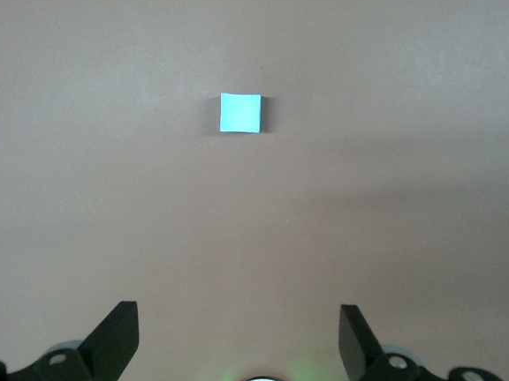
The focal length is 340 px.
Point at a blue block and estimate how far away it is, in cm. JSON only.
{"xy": [239, 108], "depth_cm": 53.1}
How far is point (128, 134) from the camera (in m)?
0.601
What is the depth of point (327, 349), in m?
0.694
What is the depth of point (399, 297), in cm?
66.4
